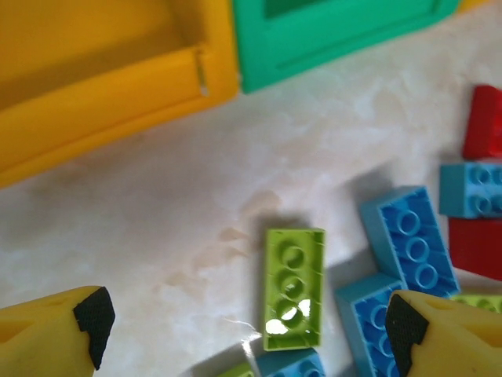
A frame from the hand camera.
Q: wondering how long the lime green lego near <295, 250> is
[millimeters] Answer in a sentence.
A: In the real world, the longest dimension of the lime green lego near <295, 250> is about 64 mm.
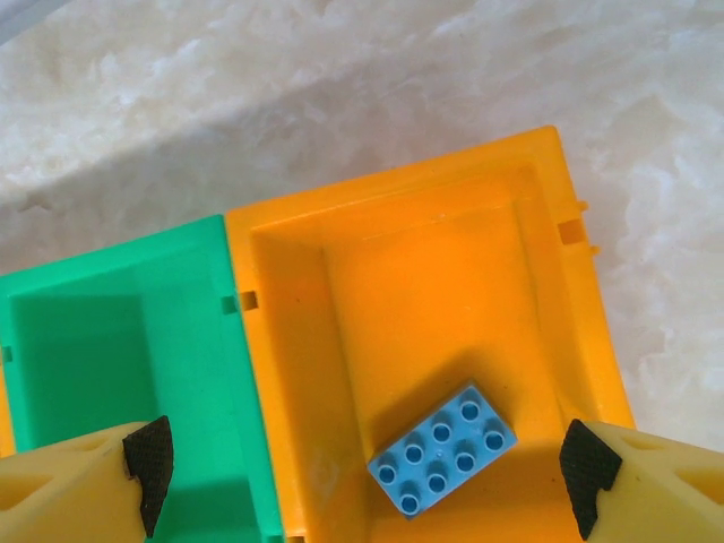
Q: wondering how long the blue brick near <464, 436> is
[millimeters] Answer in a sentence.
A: In the real world, the longest dimension of the blue brick near <464, 436> is about 63 mm.
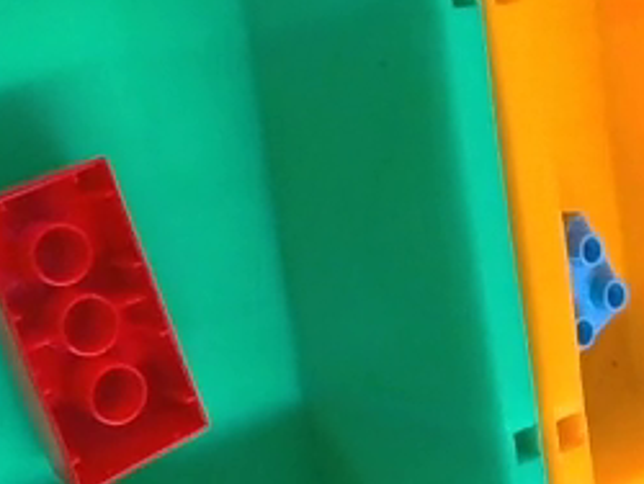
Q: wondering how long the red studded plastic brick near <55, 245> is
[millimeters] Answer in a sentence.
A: In the real world, the longest dimension of the red studded plastic brick near <55, 245> is about 63 mm.
